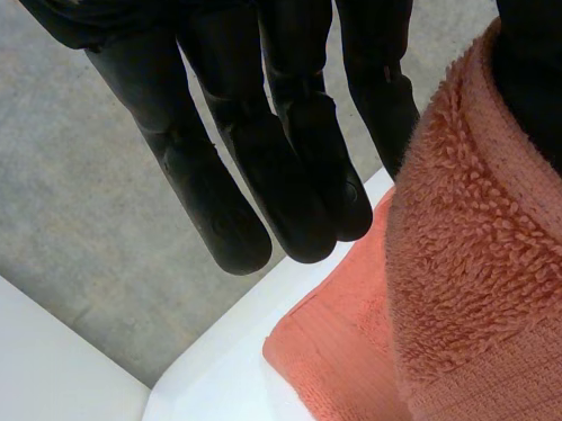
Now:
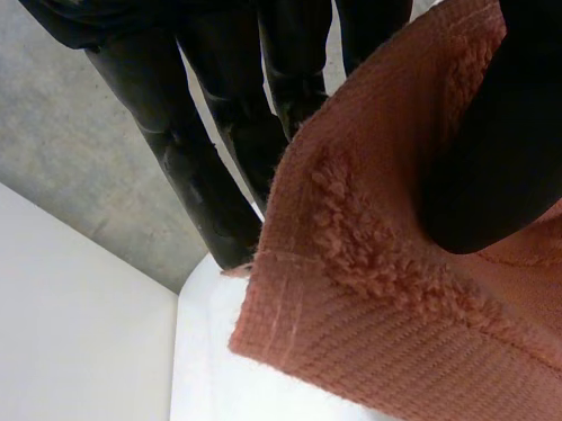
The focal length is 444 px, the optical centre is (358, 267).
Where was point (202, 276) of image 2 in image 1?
[177, 372]
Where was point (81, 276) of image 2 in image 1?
[47, 368]
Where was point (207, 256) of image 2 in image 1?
[188, 350]
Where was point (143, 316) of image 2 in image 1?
[105, 415]
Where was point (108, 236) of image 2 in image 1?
[88, 325]
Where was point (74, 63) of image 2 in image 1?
[82, 158]
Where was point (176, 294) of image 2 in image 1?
[149, 388]
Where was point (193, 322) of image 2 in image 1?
out of view
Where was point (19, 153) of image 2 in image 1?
[13, 238]
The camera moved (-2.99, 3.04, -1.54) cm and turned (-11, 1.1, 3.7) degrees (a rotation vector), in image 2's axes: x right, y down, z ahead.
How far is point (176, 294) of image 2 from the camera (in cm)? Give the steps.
In image 1: (149, 388)
Lens distortion: small
Without the rotation = (149, 388) rotated by (11, -1.1, -3.7) degrees = (151, 314)
Disparity in x = 151 - 176 = -25 px
Pixels from centre = 151 - 358 = -207 px
Depth = (focal length * move right - pixels from centre * move ahead) / disparity = (444 * (-2.99) - (-207) * (-1.54)) / (-25) = (-1327.56 - 318.78) / (-25) = -1646.34 / (-25) = 65.9 cm
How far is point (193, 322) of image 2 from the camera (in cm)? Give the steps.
In image 1: out of view, so can't triangulate
Depth ≈ 53.4 cm
